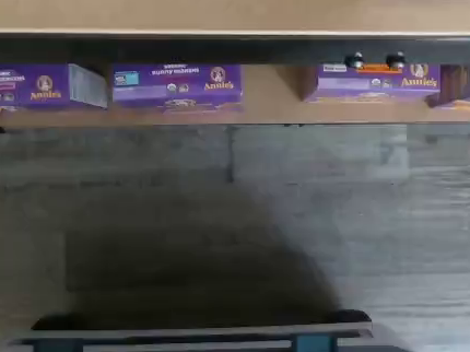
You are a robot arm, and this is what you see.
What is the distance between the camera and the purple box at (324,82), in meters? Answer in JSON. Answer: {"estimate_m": 0.719}
